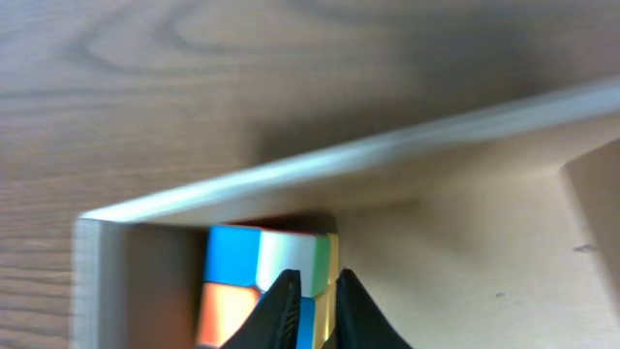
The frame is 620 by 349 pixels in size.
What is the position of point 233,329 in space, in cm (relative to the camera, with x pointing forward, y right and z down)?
(12.7, -3.2, 6.3)

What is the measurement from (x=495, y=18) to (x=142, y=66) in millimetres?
252

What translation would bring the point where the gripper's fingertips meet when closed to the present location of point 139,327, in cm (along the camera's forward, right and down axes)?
(3.4, -7.1, 2.9)

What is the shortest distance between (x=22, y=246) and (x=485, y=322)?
0.312m

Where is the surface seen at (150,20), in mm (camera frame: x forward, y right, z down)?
(257, -133, -127)

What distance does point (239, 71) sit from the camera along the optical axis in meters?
0.224

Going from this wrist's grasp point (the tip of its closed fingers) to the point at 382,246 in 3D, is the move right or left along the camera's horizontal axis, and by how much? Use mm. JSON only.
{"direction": "right", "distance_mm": 39}

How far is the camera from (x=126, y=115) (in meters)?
0.239

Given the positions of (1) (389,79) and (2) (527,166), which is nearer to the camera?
(2) (527,166)

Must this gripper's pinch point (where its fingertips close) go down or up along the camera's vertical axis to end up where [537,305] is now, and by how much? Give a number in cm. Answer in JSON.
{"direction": "down", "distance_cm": 2.9}

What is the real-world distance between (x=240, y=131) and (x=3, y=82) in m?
0.246

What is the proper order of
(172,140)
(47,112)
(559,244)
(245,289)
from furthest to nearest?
1. (47,112)
2. (172,140)
3. (559,244)
4. (245,289)

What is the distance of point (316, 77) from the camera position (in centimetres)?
20.8

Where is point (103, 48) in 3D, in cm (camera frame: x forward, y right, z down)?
(26.2, -17.6, -10.6)

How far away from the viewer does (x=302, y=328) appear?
11.9 centimetres

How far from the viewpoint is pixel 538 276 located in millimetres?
152

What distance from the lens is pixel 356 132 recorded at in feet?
0.633

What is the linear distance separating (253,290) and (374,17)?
184 millimetres

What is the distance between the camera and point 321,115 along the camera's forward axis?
201 millimetres

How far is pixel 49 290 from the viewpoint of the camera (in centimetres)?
21.8

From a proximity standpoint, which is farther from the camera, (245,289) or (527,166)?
(527,166)

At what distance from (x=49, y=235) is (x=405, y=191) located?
25.4 centimetres

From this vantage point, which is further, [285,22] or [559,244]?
[285,22]

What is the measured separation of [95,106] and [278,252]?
218mm

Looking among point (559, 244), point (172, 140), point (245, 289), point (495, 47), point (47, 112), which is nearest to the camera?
point (245, 289)

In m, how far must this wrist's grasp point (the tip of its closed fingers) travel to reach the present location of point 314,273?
0.030

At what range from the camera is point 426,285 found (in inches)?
6.38
